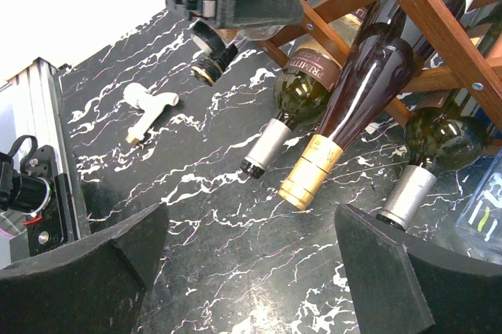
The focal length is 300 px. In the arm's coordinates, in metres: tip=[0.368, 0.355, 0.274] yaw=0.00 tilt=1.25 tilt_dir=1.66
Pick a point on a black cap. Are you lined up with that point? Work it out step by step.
Black cap: at (249, 168)
Going straight down, the gripper lands at: (305, 253)
Error right in the image: about -0.047 m
Error up in the image: about 0.085 m
Image right, in the arm's axes = (cos(yaw), sin(yaw)) = (cos(0.00), sin(0.00)) = (1.000, 0.000)
Image up, in the arm's axes = (-sin(yaw), cos(yaw)) = (0.000, 1.000)
Move = error right * image right + error up * image up = -0.047 * (1.000, 0.000) + 0.085 * (0.000, 1.000) = (-0.047, 0.085) m
New position = tip + move = (0.368, 0.355) + (-0.047, 0.085) = (0.321, 0.440) m
Distance to move = sqrt((-0.047)^2 + 0.085^2) = 0.097 m
Lined up (within 0.02 m)? 0.097 >= 0.02, so no
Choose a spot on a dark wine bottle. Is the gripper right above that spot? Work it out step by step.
Dark wine bottle: at (390, 48)
Going straight down, the gripper lands at: (305, 253)
Error right in the image: about 0.099 m
Error up in the image: about 0.146 m
Image right, in the arm's axes = (cos(yaw), sin(yaw)) = (cos(0.00), sin(0.00)) = (1.000, 0.000)
Image up, in the arm's axes = (-sin(yaw), cos(yaw)) = (0.000, 1.000)
Move = error right * image right + error up * image up = 0.099 * (1.000, 0.000) + 0.146 * (0.000, 1.000) = (0.099, 0.146) m
New position = tip + move = (0.368, 0.355) + (0.099, 0.146) = (0.467, 0.501) m
Distance to move = sqrt(0.099^2 + 0.146^2) = 0.176 m
Lined up (within 0.02 m)? 0.176 >= 0.02, so no
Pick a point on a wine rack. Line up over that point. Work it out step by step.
Wine rack: at (473, 72)
Going straight down, the gripper lands at: (305, 253)
Error right in the image: about 0.150 m
Error up in the image: about 0.109 m
Image right, in the arm's axes = (cos(yaw), sin(yaw)) = (cos(0.00), sin(0.00)) = (1.000, 0.000)
Image up, in the arm's axes = (-sin(yaw), cos(yaw)) = (0.000, 1.000)
Move = error right * image right + error up * image up = 0.150 * (1.000, 0.000) + 0.109 * (0.000, 1.000) = (0.150, 0.109) m
New position = tip + move = (0.368, 0.355) + (0.150, 0.109) = (0.518, 0.464) m
Distance to move = sqrt(0.150^2 + 0.109^2) = 0.185 m
Already lined up (within 0.02 m)? 0.185 >= 0.02, so no
